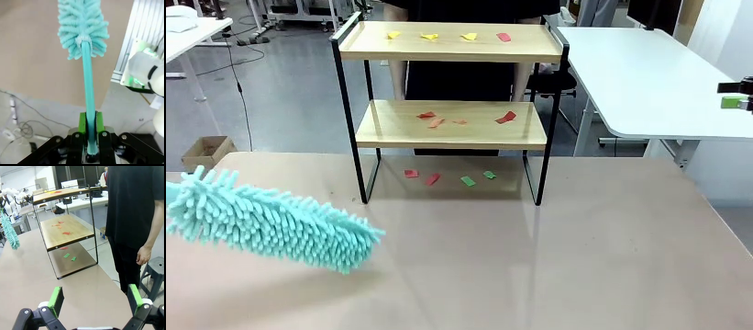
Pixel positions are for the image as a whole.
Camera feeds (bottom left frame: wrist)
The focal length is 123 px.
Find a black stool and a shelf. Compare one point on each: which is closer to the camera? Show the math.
Black stool: pixel (159, 268), depth ≈ 104.1 cm
Shelf: pixel (64, 230), depth ≈ 57.4 cm
Compare the depths: 57.4 < 104.1
Closer: shelf
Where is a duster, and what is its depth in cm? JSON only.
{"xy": [9, 233], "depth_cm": 69.2}
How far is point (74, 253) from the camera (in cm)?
69.6
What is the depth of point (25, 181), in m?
5.039
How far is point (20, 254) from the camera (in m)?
0.769
